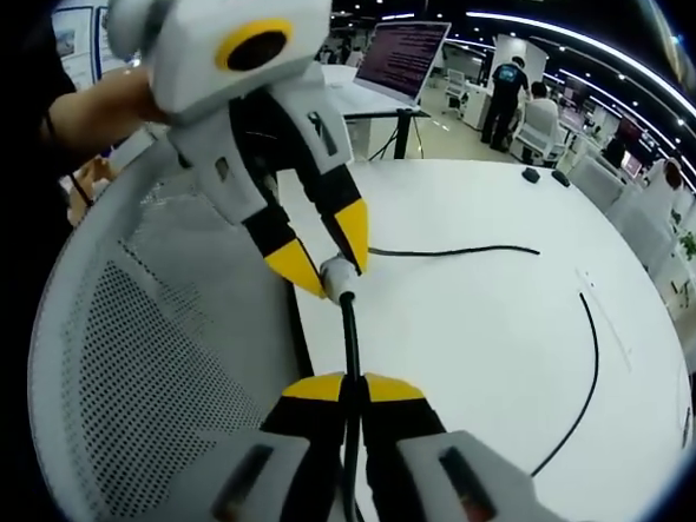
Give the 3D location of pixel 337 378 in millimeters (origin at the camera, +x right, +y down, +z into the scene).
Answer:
(-5, 53, 102)

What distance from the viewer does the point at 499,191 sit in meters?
0.544

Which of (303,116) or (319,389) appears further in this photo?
(303,116)

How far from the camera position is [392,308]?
31.2 cm

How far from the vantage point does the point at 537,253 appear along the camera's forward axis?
1.298 ft

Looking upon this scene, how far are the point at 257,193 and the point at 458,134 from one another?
3.854m

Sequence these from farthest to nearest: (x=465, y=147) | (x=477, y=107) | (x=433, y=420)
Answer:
(x=477, y=107) → (x=465, y=147) → (x=433, y=420)

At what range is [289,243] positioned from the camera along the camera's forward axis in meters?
0.128

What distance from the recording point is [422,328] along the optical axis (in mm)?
294

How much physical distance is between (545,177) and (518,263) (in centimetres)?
63.1

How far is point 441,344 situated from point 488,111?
3.903 meters

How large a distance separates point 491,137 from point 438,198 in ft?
11.499

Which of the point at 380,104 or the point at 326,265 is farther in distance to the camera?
the point at 380,104

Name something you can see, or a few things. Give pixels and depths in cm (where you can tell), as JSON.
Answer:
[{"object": "gland", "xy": [337, 275], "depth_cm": 14.1}, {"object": "cable", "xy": [349, 332]}]

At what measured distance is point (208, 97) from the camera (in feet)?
0.233

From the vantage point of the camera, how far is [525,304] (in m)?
0.317

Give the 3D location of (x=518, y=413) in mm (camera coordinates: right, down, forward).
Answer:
(208, 187, 209)

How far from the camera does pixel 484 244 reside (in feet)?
1.323
